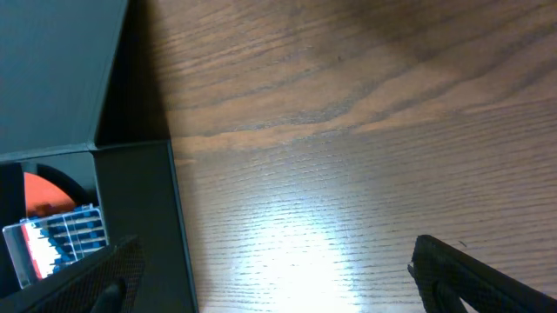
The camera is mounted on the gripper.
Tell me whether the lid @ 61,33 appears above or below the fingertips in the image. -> above
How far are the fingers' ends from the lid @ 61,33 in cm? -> 28 cm
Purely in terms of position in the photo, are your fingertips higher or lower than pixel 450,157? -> lower
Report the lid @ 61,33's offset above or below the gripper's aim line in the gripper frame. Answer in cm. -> 7 cm up
